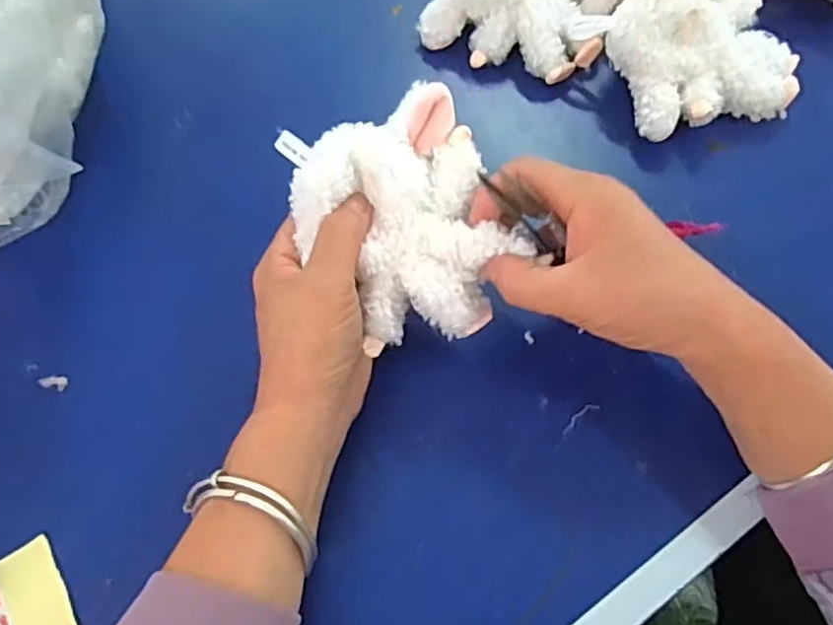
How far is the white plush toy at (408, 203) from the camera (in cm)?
35.7
